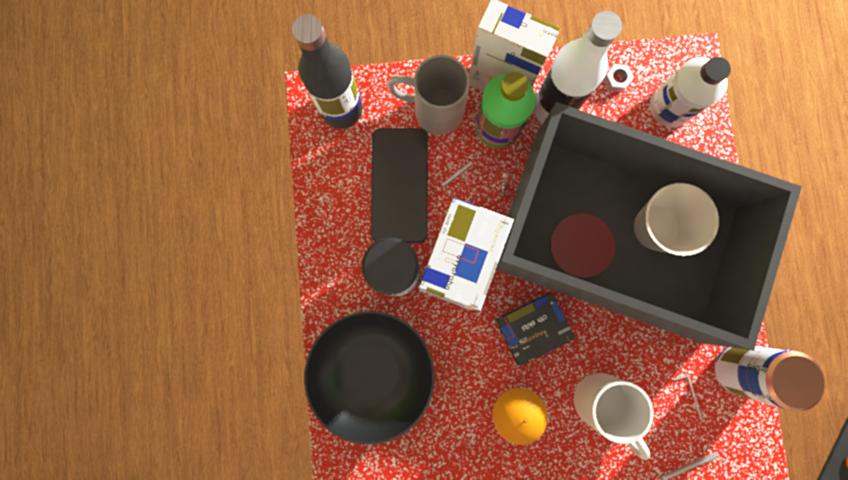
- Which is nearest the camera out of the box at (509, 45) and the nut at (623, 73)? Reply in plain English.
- That would be the box.
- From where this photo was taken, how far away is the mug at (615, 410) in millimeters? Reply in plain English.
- Maybe 742mm.
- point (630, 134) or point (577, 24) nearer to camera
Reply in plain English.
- Point (630, 134), I think.
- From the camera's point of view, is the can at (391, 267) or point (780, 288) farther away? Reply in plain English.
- Point (780, 288), it's more distant.
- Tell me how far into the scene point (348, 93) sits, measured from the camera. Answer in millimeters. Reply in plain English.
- Around 689mm.
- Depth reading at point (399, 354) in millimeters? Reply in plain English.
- Maybe 750mm.
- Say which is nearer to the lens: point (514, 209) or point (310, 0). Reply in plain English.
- Closer: point (514, 209)
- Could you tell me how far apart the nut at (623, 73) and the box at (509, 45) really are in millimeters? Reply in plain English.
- About 236mm, straight-line.
